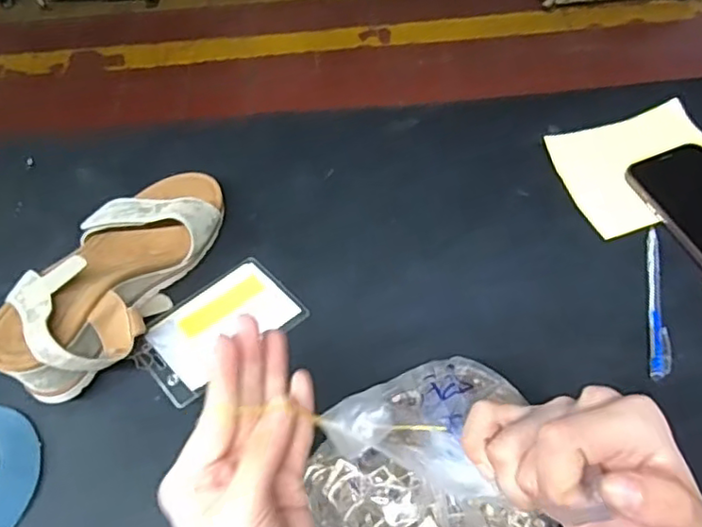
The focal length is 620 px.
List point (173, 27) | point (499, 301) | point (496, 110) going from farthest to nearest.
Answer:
point (173, 27) → point (496, 110) → point (499, 301)

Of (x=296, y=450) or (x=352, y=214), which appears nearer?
(x=296, y=450)

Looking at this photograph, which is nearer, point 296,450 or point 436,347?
point 296,450

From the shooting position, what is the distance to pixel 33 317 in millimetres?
418

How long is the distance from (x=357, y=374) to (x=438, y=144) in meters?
0.252

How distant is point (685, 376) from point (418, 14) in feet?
5.710

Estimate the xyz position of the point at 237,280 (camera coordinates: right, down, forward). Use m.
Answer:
(-0.095, 0.015, 0.516)

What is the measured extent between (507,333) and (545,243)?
96mm

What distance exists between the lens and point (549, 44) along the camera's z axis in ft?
5.991

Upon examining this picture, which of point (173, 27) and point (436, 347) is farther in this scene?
point (173, 27)

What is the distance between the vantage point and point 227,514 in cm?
28.0

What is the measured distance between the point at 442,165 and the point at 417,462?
0.330 metres

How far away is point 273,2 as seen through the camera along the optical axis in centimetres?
196.7

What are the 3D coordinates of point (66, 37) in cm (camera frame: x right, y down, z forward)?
(-87.5, -69.5, 190.1)

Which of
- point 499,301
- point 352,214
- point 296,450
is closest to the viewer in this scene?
point 296,450

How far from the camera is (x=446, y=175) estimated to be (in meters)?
0.571

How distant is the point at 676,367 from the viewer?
1.484 ft

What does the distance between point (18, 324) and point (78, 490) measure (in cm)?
12.3

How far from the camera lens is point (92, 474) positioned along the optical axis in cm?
43.5

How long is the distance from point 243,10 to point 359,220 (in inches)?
65.43

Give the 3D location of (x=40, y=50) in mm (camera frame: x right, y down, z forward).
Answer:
(-940, -643, 1868)

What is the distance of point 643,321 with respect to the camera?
1.551 feet

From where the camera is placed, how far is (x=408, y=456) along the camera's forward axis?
12.45 inches
